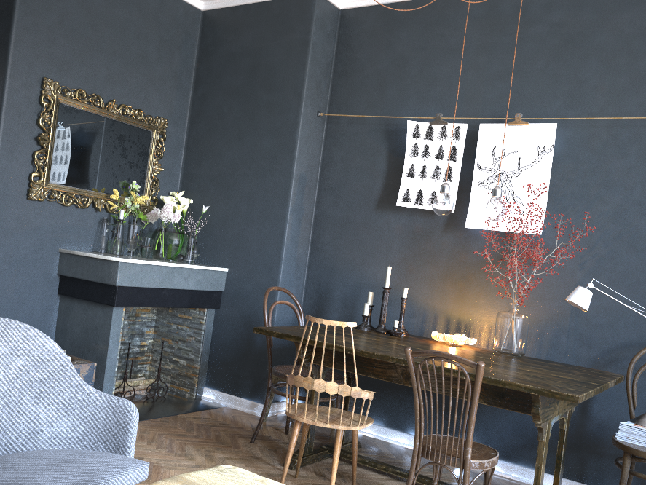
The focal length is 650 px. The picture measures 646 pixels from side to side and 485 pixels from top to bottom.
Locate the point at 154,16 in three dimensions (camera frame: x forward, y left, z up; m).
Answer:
(4.73, 1.23, 1.65)

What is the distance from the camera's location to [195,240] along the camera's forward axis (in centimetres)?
468

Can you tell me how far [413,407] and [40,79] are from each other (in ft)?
10.3

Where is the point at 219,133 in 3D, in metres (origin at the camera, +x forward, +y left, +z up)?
(4.89, 0.78, 0.82)

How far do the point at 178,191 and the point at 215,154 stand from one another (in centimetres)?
45

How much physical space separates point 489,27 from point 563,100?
0.70 m

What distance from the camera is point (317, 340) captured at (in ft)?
10.2

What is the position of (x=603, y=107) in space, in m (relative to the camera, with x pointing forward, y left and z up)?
(3.71, -1.58, 0.76)

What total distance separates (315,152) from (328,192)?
0.99ft

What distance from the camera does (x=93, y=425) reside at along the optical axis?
205 cm

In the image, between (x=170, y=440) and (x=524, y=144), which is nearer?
(x=170, y=440)

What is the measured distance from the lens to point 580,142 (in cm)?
376

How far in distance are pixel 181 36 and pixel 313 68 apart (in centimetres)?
115

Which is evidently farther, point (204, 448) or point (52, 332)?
point (52, 332)

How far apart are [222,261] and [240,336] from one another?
0.57m

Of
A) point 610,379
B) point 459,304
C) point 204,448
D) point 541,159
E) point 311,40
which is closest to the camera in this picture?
point 610,379

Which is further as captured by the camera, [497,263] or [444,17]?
[444,17]

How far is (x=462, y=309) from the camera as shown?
4.04 m

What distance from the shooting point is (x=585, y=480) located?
3.56 metres

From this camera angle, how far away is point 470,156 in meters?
4.11

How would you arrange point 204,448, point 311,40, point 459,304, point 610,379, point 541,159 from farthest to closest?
point 311,40, point 459,304, point 541,159, point 204,448, point 610,379

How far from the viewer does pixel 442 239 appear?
4.15 meters

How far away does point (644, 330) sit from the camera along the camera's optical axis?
3480mm
